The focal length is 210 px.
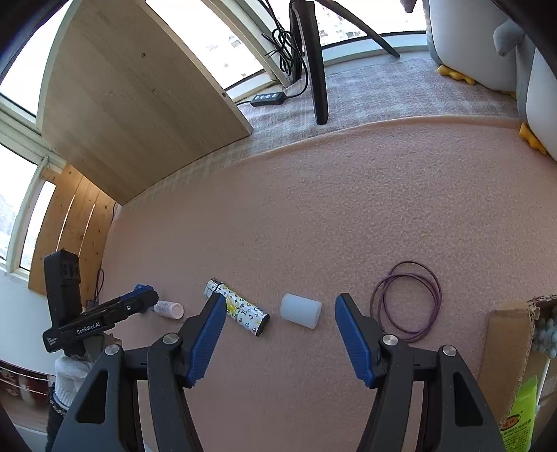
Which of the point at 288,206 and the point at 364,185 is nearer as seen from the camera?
the point at 364,185

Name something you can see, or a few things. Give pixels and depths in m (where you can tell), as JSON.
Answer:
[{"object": "patterned lighter", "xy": [240, 311], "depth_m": 0.185}, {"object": "cardboard box", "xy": [508, 348]}, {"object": "translucent white cap", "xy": [301, 309], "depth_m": 0.157}]

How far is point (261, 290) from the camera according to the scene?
0.638ft

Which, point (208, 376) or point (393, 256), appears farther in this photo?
point (208, 376)

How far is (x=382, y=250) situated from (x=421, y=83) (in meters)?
0.23

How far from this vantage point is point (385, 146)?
173 millimetres

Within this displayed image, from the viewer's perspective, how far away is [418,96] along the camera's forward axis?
0.548 ft

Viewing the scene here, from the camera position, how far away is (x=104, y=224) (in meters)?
0.56

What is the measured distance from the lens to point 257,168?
250mm

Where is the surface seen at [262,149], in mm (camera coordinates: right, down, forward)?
(-22, -120, 262)

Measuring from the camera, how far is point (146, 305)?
204 millimetres

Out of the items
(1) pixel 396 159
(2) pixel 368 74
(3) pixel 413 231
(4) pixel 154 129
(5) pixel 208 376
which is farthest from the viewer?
(4) pixel 154 129

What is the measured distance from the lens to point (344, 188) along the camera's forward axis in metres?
0.18

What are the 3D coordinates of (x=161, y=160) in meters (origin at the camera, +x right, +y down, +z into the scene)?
(-0.237, -0.161, 0.360)

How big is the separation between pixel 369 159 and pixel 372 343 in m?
0.16

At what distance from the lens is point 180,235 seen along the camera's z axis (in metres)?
0.29

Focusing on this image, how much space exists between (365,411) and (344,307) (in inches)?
3.97

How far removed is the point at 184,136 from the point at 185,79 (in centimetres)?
10.9
